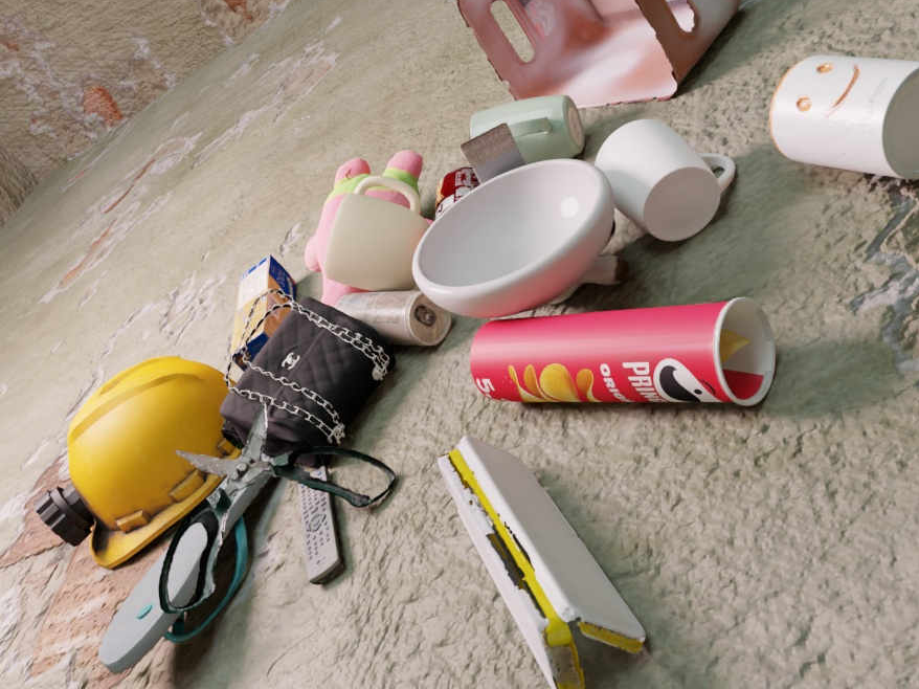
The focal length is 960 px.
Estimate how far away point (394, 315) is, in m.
0.941
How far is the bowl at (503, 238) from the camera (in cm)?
80.3
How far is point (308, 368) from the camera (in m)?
0.860
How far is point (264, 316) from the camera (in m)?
1.139
